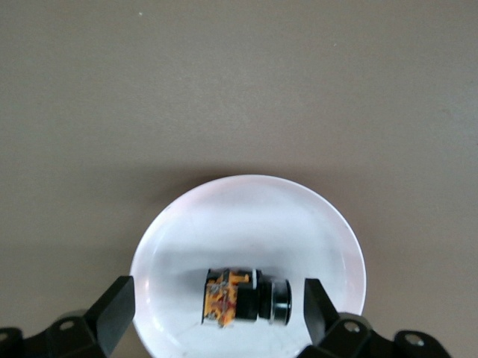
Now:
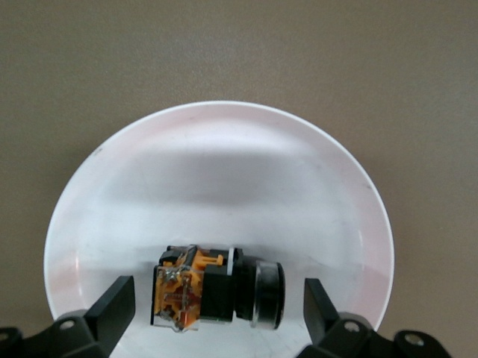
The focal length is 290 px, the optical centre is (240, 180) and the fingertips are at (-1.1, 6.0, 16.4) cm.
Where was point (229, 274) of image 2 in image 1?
[254, 288]
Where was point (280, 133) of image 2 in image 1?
[285, 191]
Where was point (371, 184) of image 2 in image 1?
[347, 225]
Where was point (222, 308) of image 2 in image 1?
[250, 311]
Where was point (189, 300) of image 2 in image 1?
[227, 306]
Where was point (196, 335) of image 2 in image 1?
[231, 331]
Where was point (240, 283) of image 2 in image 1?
[262, 294]
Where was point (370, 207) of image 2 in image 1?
[348, 239]
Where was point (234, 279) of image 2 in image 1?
[257, 291]
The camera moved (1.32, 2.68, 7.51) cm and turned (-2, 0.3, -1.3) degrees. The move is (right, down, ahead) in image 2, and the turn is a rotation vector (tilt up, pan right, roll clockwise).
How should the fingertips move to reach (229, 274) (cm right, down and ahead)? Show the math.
In image 1: (254, 288)
Lens distortion: small
Without the rotation = (254, 288) rotated by (2, -0.3, 1.3) degrees = (250, 277)
Shift in x = 250 − 229 = 21 px
Pixels from centre = 250 − 240 = 10 px
Depth = (focal length × move right − pixels from centre × move ahead) / shift = (290 × 1.32 − 10 × 7.51) / 21 = (382.8 − 75.1) / 21 = 307.7 / 21 = 14.7 cm
Right of the camera = (x − centre x) × depth / focal length = (229 − 240) × 14.7 / 290 = -0.6 cm
Down from the camera = (y − centre y) × depth / focal length = (274 − 180) × 14.7 / 290 = 4.8 cm
From the fingertips = (right, down, depth) − fingertips = (-0.6, 4.8, 14.7) − (-1.1, 6.0, 16.4) = (0.5, -1.2, -1.7) cm
Between the fingers? maybe
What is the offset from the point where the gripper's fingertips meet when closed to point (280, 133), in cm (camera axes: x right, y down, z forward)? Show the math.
In image 1: (285, 191)
Lens distortion: small
Without the rotation = (285, 191) rotated by (2, -0.3, 1.3) degrees = (283, 182)
Shift in y = 182 − 133 = 49 px
Pixels from centre = 182 − 180 = 2 px
Depth = (focal length × move down − pixels from centre × move ahead) / shift = (290 × 2.68 − 2 × 7.51) / 49 = (777.2 − 15.02) / 49 = 762.18 / 49 = 15.6 cm
Right of the camera = (x − centre x) × depth / focal length = (280 − 240) × 15.6 / 290 = 2.2 cm
Down from the camera = (y − centre y) × depth / focal length = (133 − 180) × 15.6 / 290 = -2.5 cm
From the fingertips = (right, down, depth) − fingertips = (2.2, -2.5, 15.6) − (-1.1, 6.0, 16.4) = (3.3, -8.5, -0.8) cm
Between the fingers? no
